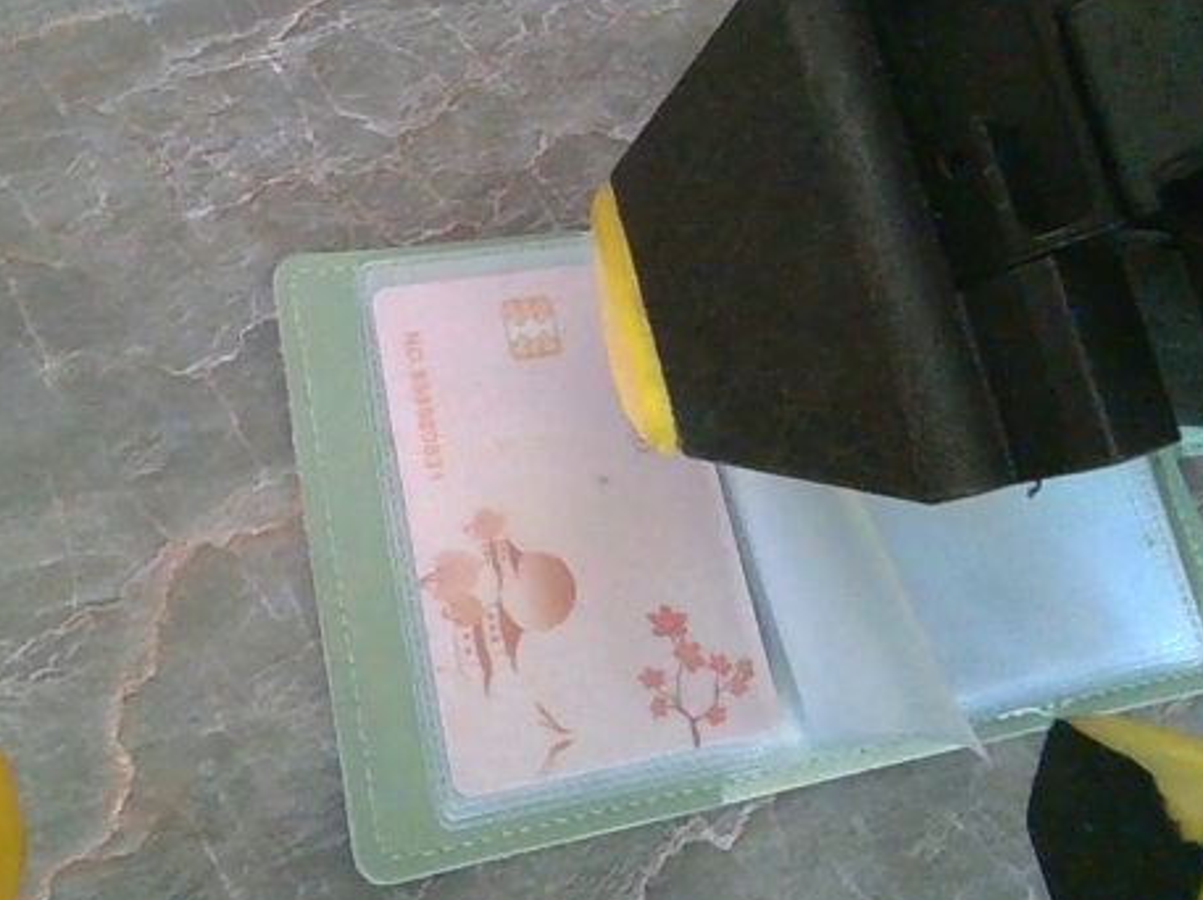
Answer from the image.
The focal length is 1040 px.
Of the green wallet or the pink card at [590, 625], which would a left-moving sweep hit last?
The pink card

If the camera were centred on the pink card at [590, 625] and should pan to centre the green wallet, which pan direction would be an error, left or right?
Left

